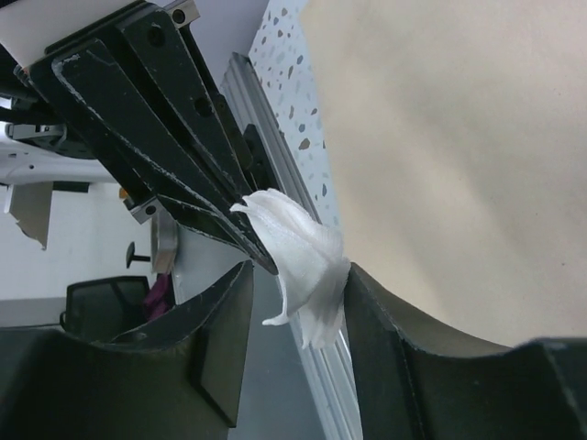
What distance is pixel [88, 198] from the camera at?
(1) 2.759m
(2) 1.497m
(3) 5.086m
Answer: 1
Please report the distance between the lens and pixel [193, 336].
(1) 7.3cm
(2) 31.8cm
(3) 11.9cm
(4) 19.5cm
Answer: 1
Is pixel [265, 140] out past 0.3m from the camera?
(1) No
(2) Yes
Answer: 2
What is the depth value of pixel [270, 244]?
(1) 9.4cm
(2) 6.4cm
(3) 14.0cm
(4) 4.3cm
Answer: 3
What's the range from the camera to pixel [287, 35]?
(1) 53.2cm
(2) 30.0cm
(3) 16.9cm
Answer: 1
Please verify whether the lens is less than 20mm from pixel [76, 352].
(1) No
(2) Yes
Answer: 1
